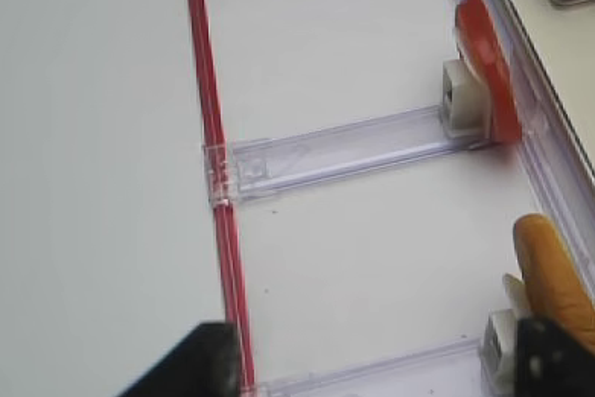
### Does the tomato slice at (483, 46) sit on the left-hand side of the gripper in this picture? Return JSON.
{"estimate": false}

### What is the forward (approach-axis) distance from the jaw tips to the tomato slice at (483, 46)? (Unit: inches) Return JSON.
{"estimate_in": 10.4}

